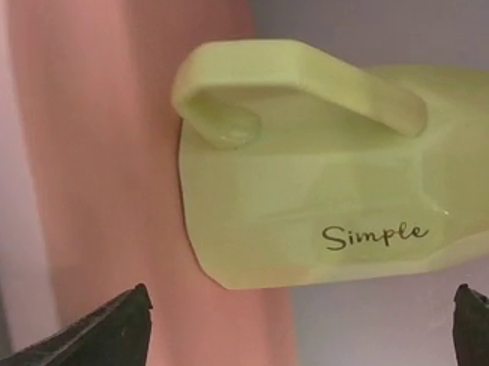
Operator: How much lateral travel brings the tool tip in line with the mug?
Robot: right: 1.3cm
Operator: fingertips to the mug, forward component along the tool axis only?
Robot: 5.5cm
